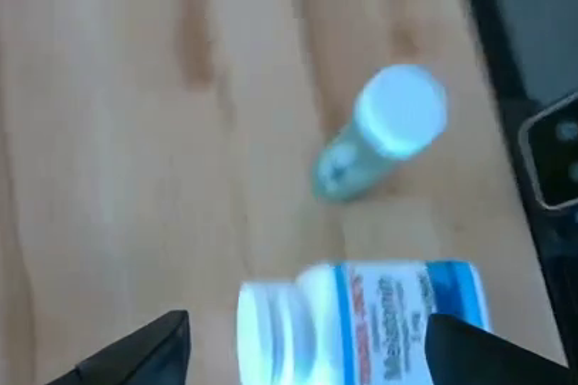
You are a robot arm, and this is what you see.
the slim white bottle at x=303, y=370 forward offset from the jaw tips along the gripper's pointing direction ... 0.022 m
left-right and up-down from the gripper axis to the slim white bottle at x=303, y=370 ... 0.002 m left / 0.024 m down
